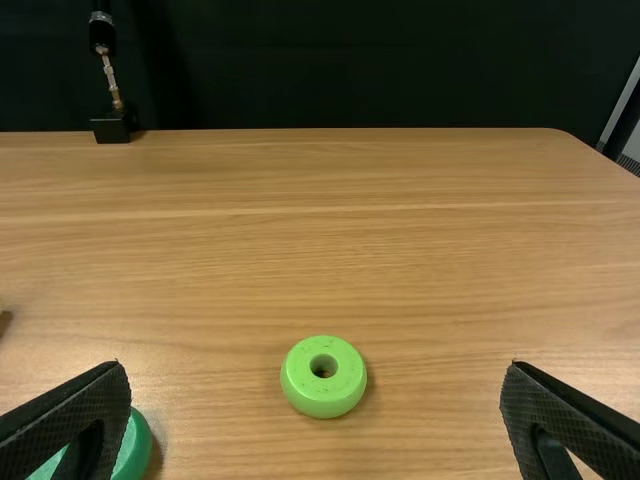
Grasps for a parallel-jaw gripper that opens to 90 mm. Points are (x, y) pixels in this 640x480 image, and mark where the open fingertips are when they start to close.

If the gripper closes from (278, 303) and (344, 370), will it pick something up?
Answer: No

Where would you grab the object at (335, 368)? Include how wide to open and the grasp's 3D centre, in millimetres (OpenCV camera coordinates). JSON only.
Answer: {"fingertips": [[265, 377], [381, 387]], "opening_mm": 74, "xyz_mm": [6, 90, 248]}

